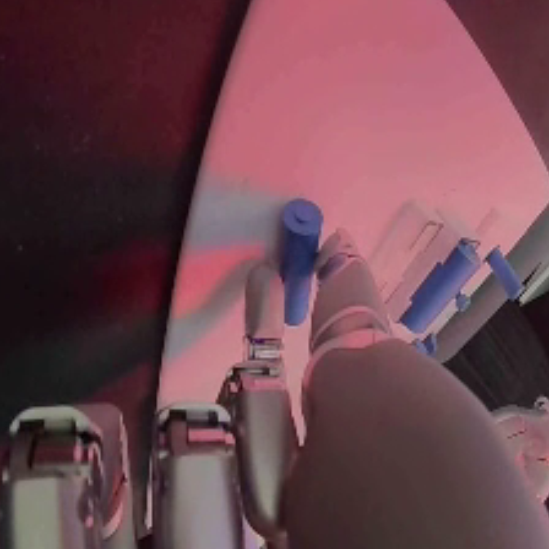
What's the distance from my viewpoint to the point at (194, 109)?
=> about 8.4 centimeters
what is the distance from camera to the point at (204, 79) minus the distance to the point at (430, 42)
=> about -2.1 centimeters
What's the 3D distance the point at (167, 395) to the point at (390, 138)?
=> about 13.8 centimeters
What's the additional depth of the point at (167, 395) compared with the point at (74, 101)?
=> about 9.0 centimeters
